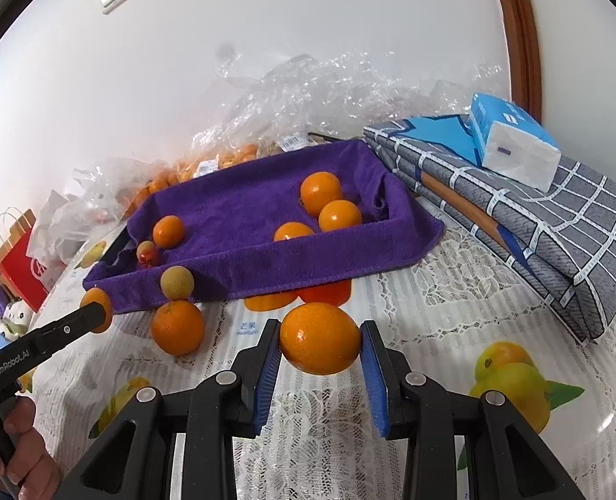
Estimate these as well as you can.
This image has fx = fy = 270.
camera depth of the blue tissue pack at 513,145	19 centimeters
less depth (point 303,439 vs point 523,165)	Point 303,439
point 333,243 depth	18 centimeters
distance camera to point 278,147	39 centimeters
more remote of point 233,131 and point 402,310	Point 233,131
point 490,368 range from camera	11 centimeters
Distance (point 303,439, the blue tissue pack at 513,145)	30 centimeters
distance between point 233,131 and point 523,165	45 centimeters
